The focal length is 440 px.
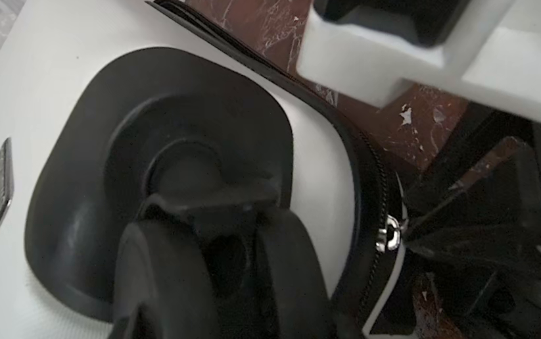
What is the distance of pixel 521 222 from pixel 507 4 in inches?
2.66

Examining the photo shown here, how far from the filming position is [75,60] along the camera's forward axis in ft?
0.632

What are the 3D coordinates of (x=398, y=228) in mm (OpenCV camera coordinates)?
(52, 21, 194)

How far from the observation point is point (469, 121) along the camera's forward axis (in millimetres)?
159

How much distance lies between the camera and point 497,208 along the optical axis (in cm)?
13.7

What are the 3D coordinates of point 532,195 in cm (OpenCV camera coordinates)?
(6.9, 0.5, 12.5)

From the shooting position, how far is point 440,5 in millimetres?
82

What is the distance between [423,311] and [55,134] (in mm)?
230

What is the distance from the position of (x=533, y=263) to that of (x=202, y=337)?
118 mm

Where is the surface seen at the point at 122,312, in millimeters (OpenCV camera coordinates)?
(-32, 28, 98)

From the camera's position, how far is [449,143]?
0.559 feet

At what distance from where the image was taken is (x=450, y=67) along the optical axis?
91 millimetres

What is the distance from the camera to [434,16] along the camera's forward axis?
85 mm

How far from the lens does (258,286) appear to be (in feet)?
0.305

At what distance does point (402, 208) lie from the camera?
0.652 feet
